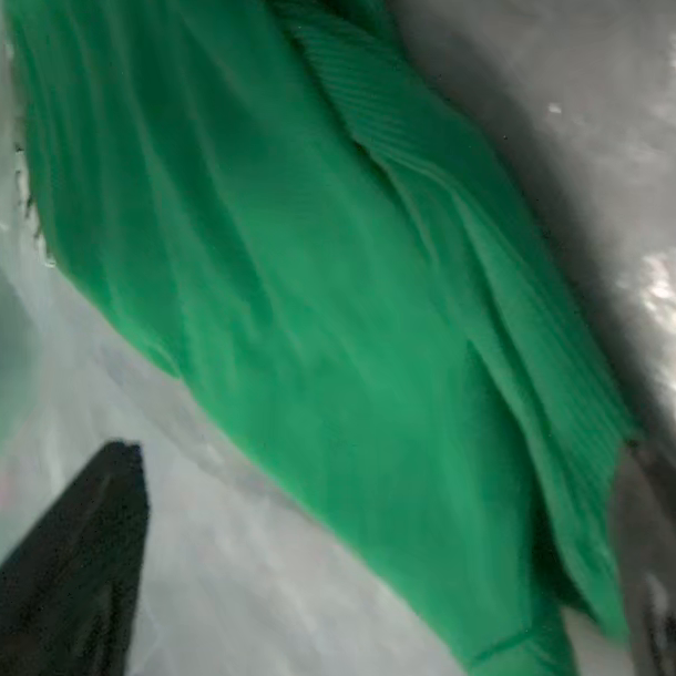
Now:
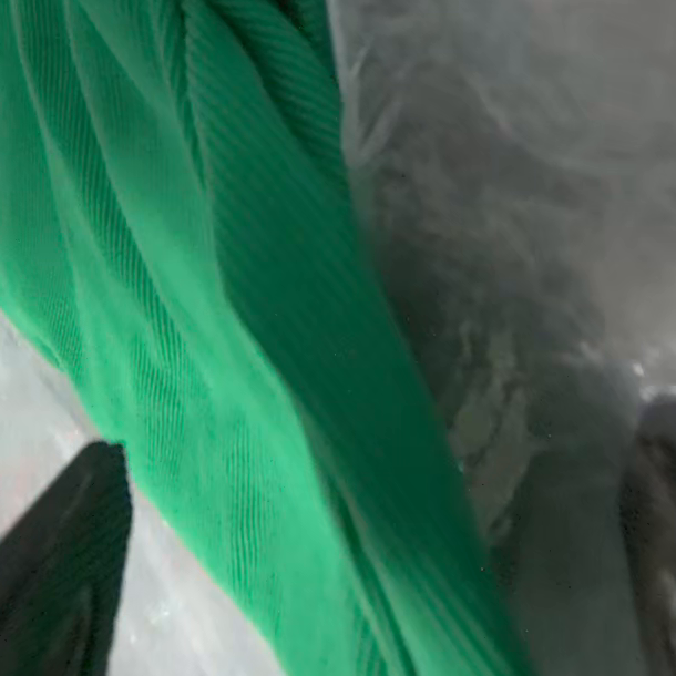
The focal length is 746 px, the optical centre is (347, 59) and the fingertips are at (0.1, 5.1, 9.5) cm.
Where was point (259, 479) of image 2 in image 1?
[349, 417]
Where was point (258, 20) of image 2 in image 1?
[353, 33]
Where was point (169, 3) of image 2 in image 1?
[277, 31]
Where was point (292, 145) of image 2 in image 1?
[388, 132]
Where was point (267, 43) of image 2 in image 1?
[363, 49]
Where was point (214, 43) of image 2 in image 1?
[325, 52]
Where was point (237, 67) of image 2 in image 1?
[345, 69]
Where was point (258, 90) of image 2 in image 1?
[363, 86]
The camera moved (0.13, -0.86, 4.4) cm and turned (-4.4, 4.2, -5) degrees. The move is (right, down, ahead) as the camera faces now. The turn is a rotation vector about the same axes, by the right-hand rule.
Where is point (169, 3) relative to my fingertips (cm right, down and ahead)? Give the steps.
Match in image 1: (277, 31)
Lens distortion: small
With the camera's turn undone = (277, 31) rotated by (4.4, -4.2, 5) degrees = (226, -36)
Parallax in x = 226 - 169 = 57 px
Pixels from centre = 226 - 347 = -121 px
Depth = (focal length * move right - pixels from centre * move ahead) / parallax = (746 * 0.13 - (-121) * 4.4) / 57 = (96.98 - (-532.4)) / 57 = 629.38 / 57 = 11.0 cm
Right of the camera = (x - centre x) * depth / focal length = (169 - 347) * 11.0 / 746 = -2.6 cm
Down from the camera = (y - centre y) * depth / focal length = (3 - 59) * 11.0 / 746 = -0.8 cm
From the fingertips = (right, down, depth) - fingertips = (-2.6, -0.8, 11.0) - (0.1, 5.1, 9.5) = (-2.7, -5.9, 1.5) cm
Would the fingertips close on that exact spot? no
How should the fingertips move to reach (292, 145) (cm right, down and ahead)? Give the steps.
Match in image 1: (388, 132)
Lens distortion: small
With the camera's turn undone = (388, 132) rotated by (4.4, -4.2, 5) degrees = (329, 75)
Parallax in y = 75 - 145 = -70 px
Pixels from centre = 75 - 59 = 16 px
Depth = (focal length * move down - pixels from centre * move ahead) / parallax = (746 * (-0.86) - 16 * 4.4) / (-70) = (-641.56 - 70.4) / (-70) = -711.96 / (-70) = 10.2 cm
Right of the camera = (x - centre x) * depth / focal length = (292 - 347) * 10.2 / 746 = -0.8 cm
Down from the camera = (y - centre y) * depth / focal length = (145 - 59) * 10.2 / 746 = 1.2 cm
From the fingertips = (right, down, depth) - fingertips = (-0.8, 1.2, 10.2) - (0.1, 5.1, 9.5) = (-0.9, -3.9, 0.7) cm
Would the fingertips close on that exact spot? no
